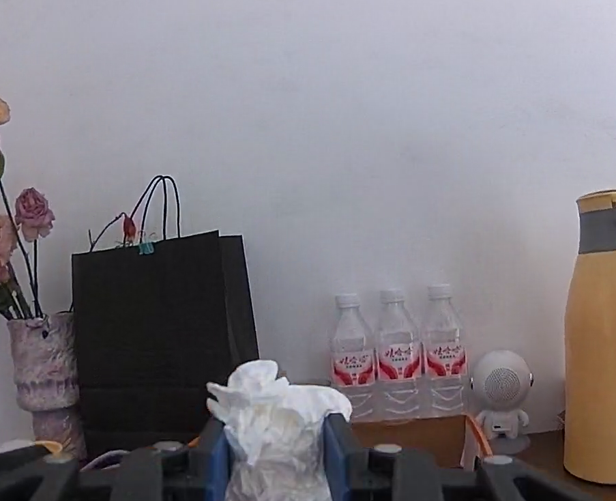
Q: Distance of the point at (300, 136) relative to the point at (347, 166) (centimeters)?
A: 8.5 cm
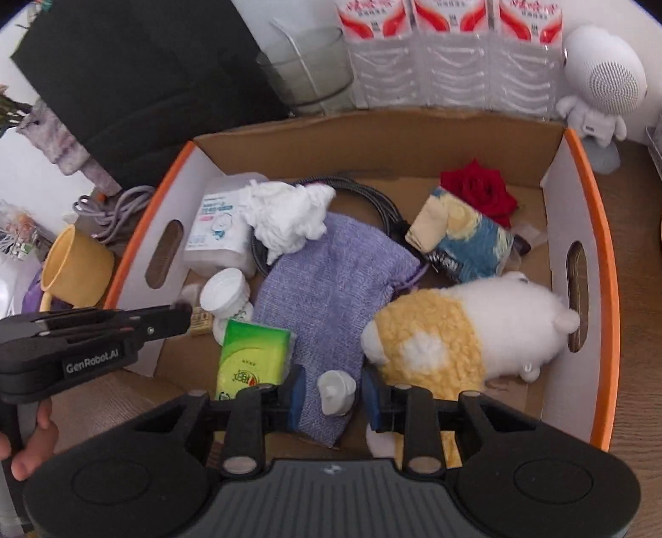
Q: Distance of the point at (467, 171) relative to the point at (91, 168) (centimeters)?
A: 53.7 cm
